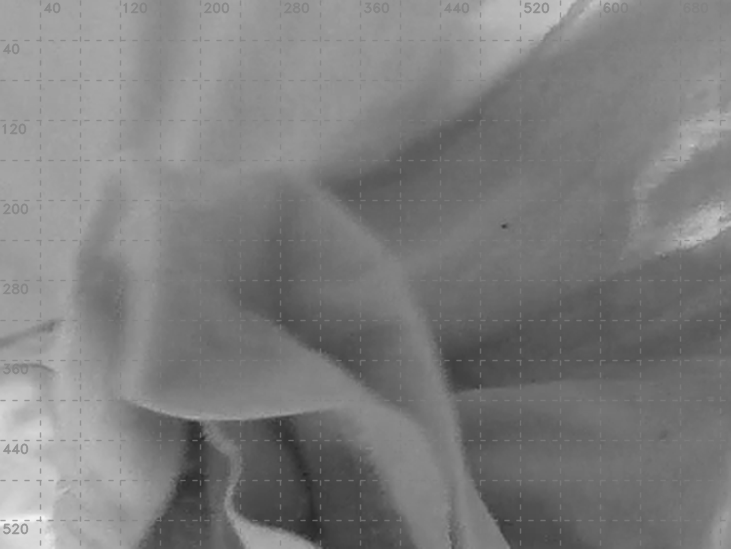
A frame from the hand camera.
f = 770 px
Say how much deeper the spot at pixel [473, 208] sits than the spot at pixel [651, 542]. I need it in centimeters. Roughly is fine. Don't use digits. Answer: Four centimetres
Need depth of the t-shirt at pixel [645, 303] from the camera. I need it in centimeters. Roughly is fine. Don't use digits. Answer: Sixteen centimetres
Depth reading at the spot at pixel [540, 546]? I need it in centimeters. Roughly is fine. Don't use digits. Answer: Fifteen centimetres
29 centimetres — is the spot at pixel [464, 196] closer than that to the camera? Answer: Yep
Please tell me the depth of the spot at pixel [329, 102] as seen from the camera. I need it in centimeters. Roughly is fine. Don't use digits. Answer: Twenty centimetres
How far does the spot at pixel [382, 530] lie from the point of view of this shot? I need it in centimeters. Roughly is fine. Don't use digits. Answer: Twelve centimetres
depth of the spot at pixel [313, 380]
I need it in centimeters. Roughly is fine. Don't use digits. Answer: Thirteen centimetres
